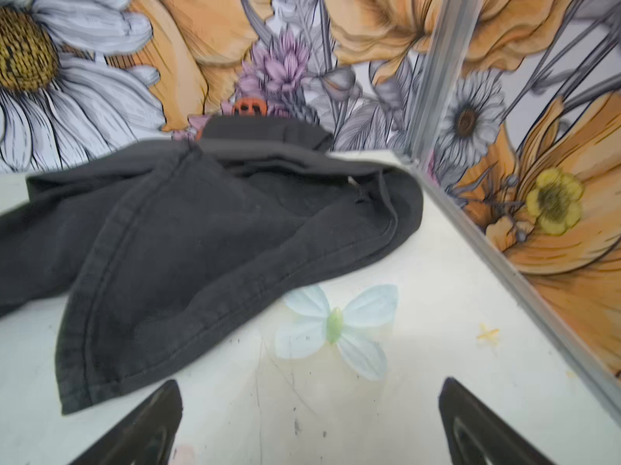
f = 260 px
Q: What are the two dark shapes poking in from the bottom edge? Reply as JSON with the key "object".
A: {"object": "gripper fingers"}
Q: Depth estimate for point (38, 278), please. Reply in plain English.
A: The z-distance from the camera to point (38, 278) is 18.7 centimeters.
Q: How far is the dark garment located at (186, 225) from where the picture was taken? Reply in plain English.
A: From the viewpoint of this photo, the dark garment located at (186, 225) is 21.3 centimeters away.
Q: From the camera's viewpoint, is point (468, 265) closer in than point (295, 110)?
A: yes
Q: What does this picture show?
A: A piece of dark grey fabric lies crumpled on a pale surface with a faded flower print, in front of panels covered in large floral artwork, with a gripper's two fingers at the bottom.
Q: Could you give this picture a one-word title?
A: Workspace
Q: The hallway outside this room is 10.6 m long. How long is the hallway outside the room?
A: The hallway is 10.6 m long.
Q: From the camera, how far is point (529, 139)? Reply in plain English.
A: The scene depth at point (529, 139) is 29.9 centimeters.
